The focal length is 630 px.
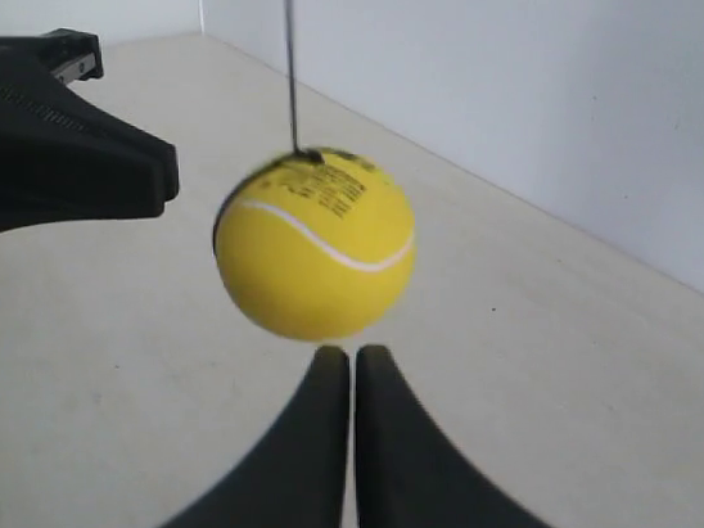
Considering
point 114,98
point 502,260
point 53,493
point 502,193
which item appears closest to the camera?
point 53,493

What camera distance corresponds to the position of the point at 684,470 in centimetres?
33.9

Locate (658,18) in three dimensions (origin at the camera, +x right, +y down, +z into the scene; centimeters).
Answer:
(20.0, -16.0, 40.5)

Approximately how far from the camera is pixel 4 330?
401 millimetres

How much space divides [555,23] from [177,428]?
0.380m

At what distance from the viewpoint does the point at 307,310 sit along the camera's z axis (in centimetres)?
11.8

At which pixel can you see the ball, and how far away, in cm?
(315, 246), 11.6 cm

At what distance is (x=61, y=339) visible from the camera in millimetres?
397

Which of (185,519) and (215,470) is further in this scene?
(215,470)

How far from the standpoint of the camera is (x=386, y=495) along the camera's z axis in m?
0.072

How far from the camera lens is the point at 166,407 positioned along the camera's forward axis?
14.07 inches

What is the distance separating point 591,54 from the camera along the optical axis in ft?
1.486

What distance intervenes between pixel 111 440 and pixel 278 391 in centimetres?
9.0

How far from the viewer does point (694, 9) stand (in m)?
0.385

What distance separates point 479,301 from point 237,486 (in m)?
0.388

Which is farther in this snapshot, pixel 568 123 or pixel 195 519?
pixel 568 123

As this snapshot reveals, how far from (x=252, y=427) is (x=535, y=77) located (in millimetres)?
344

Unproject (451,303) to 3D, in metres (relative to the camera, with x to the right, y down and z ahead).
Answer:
(0.069, 0.028, 0.443)
